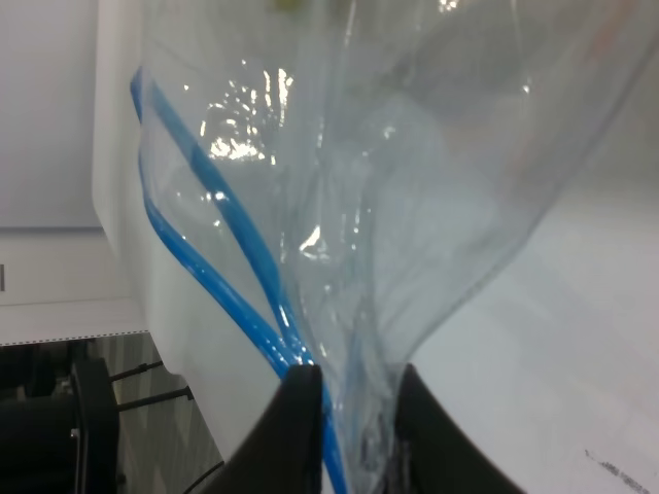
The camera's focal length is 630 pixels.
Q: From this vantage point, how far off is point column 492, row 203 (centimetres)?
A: 19.6
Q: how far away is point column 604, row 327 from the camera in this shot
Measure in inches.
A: 6.0
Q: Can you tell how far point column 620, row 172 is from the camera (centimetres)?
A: 14.9
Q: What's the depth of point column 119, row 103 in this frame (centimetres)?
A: 62.7
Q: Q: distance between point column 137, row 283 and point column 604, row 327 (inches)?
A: 20.0
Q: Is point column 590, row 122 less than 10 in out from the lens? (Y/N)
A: Y.
